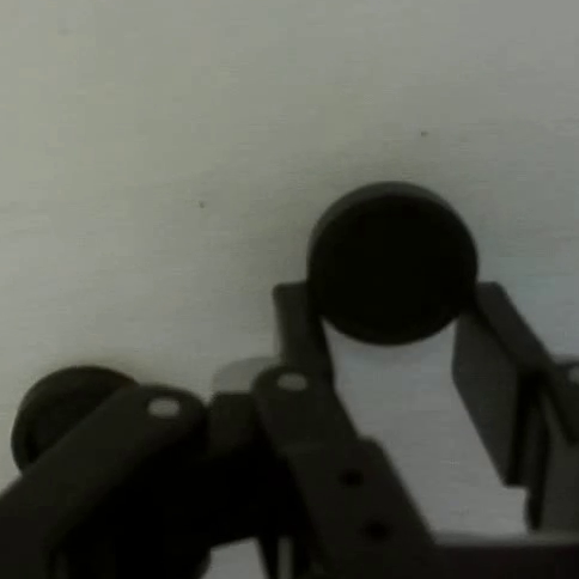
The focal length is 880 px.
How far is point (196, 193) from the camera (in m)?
0.172
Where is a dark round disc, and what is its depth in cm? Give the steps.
Location: (391, 244)
Edge pixels: (309, 263), (477, 263)
Apparent span = 477 − 309 = 168 px
True span ≈ 3.2 cm
Distance = focal length × true span ÷ apparent span = 880 × 3.2 ÷ 168 = 16.8 cm
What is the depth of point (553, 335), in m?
0.192
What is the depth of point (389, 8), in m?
0.160
